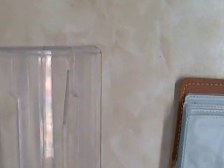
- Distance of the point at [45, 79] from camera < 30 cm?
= yes
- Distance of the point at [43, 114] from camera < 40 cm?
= yes
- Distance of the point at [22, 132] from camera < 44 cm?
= yes
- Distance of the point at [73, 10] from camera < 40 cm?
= yes
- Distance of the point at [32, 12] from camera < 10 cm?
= no
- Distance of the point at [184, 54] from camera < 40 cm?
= yes
